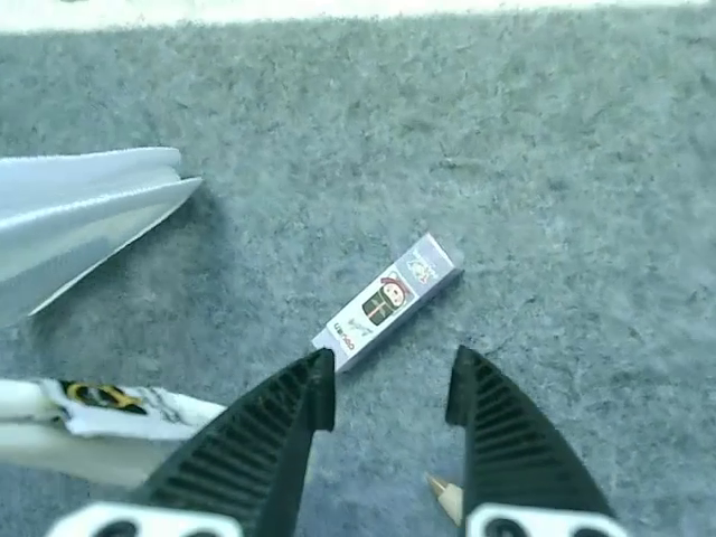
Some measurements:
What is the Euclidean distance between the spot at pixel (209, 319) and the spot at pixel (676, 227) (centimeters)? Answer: about 18.4 centimeters
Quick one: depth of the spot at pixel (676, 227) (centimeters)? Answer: about 16.3 centimeters
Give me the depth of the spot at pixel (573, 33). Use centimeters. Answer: about 18.1 centimeters
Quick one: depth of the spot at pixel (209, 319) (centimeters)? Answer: about 22.4 centimeters
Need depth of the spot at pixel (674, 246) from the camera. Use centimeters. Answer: about 16.2 centimeters
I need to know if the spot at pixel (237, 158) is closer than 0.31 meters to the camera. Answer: yes
